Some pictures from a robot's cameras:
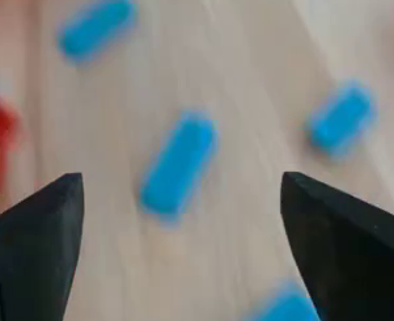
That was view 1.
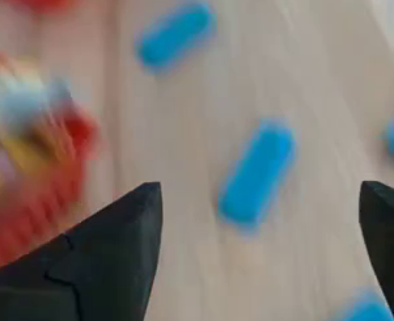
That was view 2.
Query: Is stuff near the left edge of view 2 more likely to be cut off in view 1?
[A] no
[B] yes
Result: B
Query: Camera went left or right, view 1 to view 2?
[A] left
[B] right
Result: A
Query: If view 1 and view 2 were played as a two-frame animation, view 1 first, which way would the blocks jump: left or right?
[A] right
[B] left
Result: A
